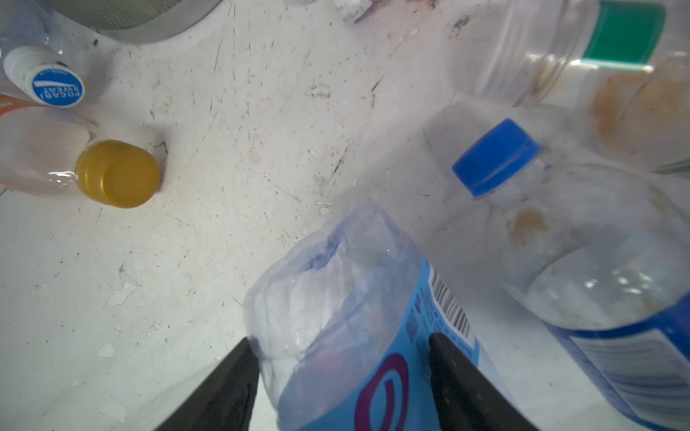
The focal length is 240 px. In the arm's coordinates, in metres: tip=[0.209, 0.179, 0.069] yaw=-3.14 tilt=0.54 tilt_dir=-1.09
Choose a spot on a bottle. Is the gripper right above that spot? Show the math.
Bottle: at (58, 157)
Where the gripper would land: (363, 296)
Gap right in the image ≈ -0.200 m
Gap up in the image ≈ 0.082 m
Image right, in the arm's axes = (cos(yaw), sin(yaw)) = (cos(-3.14), sin(-3.14)) = (-1.000, -0.002)
Image up, in the arm's axes = (-sin(yaw), cos(yaw)) = (0.002, -1.000)
Move = gap right · image right + gap up · image up = -0.200 · (-1.000, -0.002) + 0.082 · (0.002, -1.000) = (0.200, -0.082) m
Goal = tip + move = (0.209, 0.179) + (0.200, -0.082) = (0.409, 0.097) m
Length of the move = √(0.200² + (-0.082)²) = 0.216 m
Lined up (within 0.02 m)? 0.216 ≥ 0.02, so no
